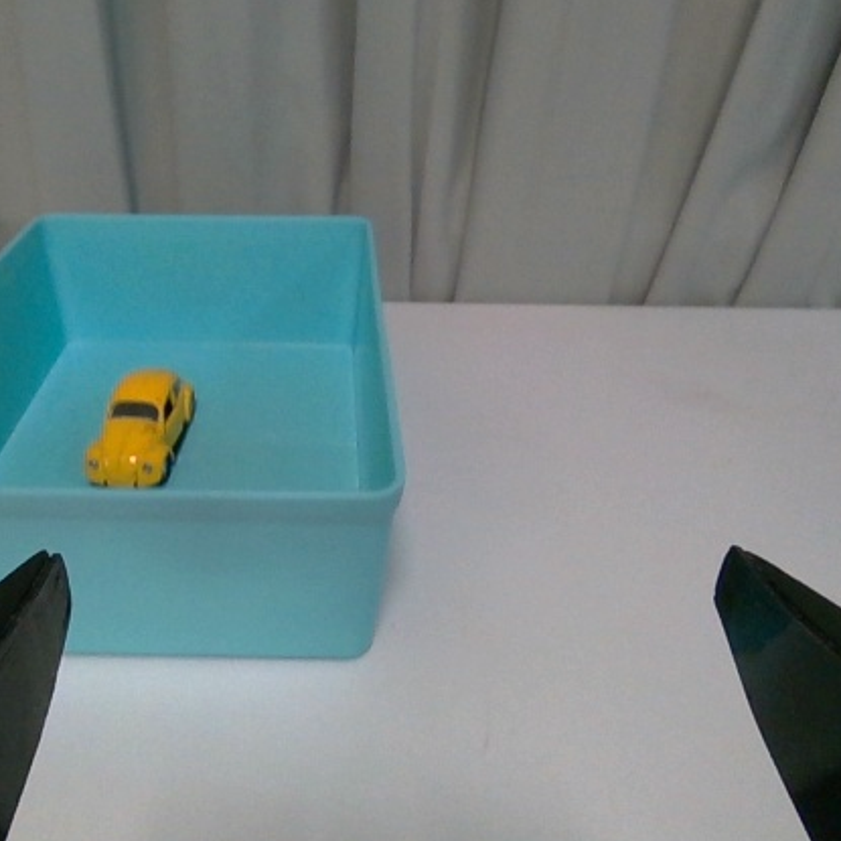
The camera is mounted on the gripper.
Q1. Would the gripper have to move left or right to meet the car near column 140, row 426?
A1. Left

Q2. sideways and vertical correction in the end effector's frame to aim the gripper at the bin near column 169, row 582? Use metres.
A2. Left: 0.067 m, down: 0.172 m

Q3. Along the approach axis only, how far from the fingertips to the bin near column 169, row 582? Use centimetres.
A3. 17.8 cm

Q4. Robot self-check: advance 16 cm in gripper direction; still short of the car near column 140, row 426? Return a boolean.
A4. True

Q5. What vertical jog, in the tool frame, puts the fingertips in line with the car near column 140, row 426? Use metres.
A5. Down: 0.179 m

